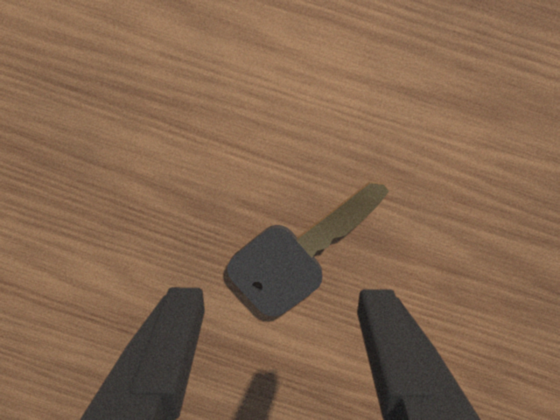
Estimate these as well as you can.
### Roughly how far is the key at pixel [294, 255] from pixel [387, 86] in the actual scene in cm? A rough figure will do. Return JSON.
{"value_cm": 6}

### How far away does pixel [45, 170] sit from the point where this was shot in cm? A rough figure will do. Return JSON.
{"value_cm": 14}

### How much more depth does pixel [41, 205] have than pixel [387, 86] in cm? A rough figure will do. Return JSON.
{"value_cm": 2}

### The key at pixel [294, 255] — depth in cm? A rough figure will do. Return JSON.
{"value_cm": 13}

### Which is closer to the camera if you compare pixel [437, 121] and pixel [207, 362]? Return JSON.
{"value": "pixel [437, 121]"}

